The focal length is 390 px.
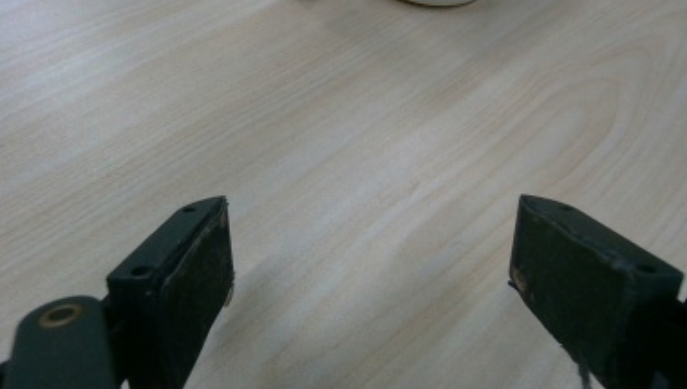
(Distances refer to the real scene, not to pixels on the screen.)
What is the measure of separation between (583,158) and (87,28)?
0.206 meters

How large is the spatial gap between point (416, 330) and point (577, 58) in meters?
0.143

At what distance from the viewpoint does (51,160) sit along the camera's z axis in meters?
0.131

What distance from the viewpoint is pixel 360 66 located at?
0.531 feet

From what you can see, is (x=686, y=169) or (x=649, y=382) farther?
(x=686, y=169)

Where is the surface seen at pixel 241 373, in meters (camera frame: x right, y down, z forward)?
(-0.027, 0.047, 0.104)

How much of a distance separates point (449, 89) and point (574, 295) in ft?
0.341

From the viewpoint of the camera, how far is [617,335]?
64 mm

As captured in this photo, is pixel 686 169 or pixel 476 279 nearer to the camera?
pixel 476 279

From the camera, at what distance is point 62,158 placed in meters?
0.132

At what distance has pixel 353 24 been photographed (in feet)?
0.572

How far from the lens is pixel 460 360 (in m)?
0.109

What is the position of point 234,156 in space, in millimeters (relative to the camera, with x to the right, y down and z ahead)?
(-38, -13, 136)

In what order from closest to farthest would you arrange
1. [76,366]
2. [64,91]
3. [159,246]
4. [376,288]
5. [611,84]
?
[76,366], [159,246], [376,288], [64,91], [611,84]

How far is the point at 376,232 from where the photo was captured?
12.6cm

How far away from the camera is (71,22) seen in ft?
0.536

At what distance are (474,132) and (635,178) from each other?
2.37 inches

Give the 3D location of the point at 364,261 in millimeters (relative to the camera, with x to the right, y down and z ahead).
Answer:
(6, 21, 121)

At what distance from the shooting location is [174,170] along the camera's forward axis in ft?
0.434

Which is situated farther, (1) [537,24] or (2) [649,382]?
(1) [537,24]

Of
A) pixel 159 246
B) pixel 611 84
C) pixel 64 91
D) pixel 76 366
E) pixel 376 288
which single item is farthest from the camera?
pixel 611 84

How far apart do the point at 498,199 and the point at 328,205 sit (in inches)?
2.30

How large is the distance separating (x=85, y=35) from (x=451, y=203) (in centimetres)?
16.2
